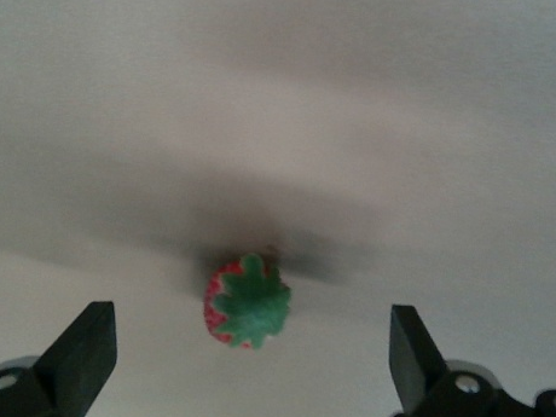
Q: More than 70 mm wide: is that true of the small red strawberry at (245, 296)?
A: No
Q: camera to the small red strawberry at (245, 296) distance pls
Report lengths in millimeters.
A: The estimated depth of the small red strawberry at (245, 296) from the camera is 161 mm.
